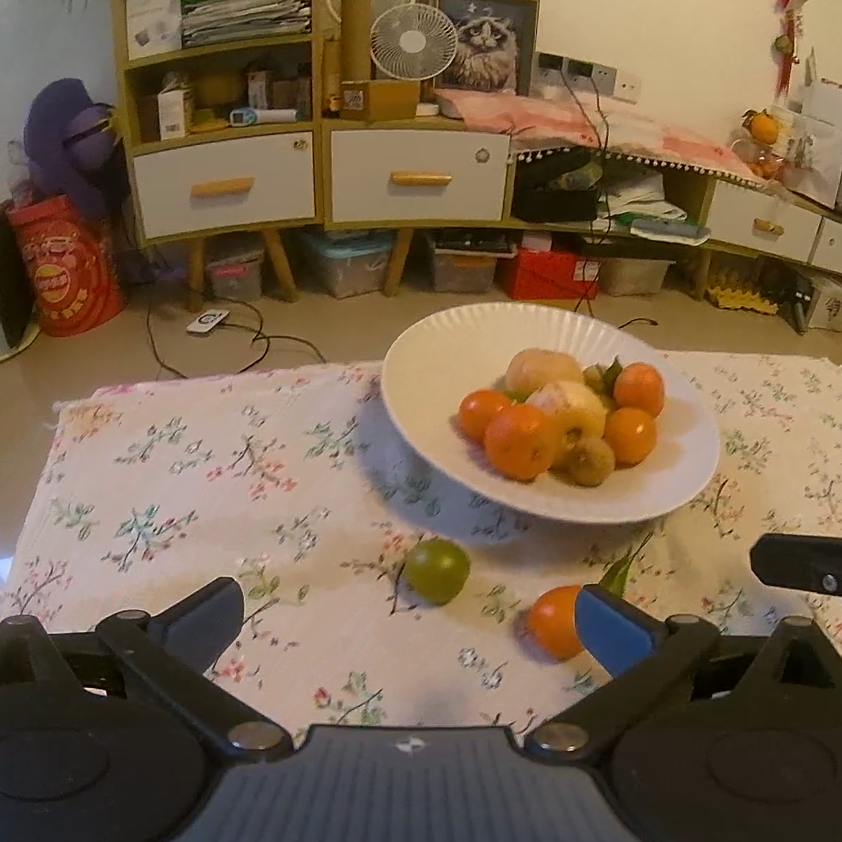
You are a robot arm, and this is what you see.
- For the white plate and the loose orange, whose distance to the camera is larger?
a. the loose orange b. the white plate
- b. the white plate
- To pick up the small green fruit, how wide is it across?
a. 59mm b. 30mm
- b. 30mm
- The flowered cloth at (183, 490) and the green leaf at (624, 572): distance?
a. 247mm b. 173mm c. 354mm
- a. 247mm
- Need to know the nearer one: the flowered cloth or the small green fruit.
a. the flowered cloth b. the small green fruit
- b. the small green fruit
